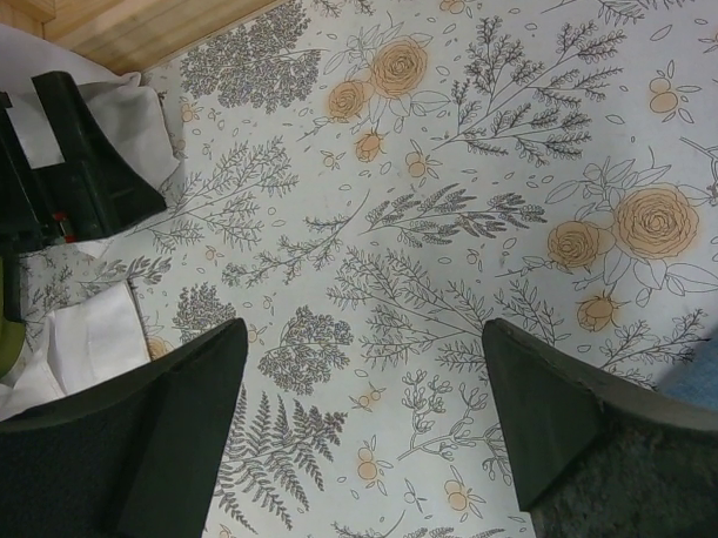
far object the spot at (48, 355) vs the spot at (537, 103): The spot at (48, 355).
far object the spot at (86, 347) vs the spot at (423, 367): The spot at (86, 347).
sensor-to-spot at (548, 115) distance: 26.4cm.
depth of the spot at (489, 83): 27.9cm.
